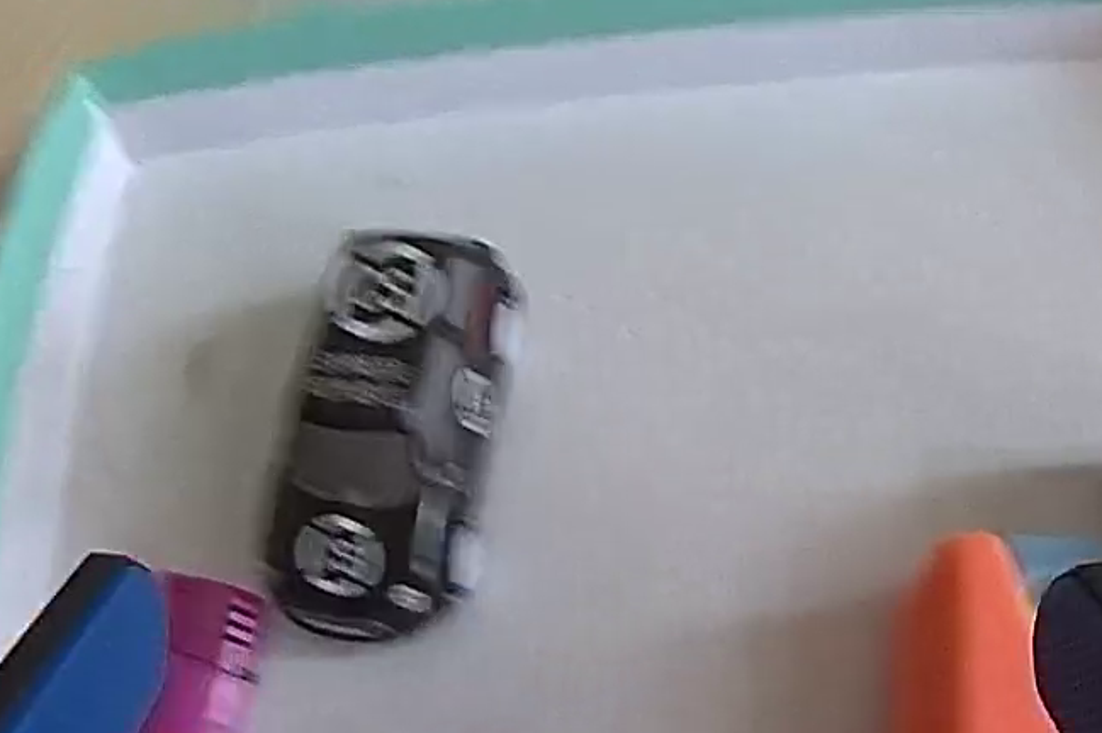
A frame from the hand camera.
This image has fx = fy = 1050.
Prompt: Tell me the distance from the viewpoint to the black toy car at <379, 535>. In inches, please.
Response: 6.0 in from the camera.

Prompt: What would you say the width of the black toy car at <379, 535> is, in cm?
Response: Somewhere near 3.2 cm.

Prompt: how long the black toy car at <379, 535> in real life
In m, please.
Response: About 0.067 m.

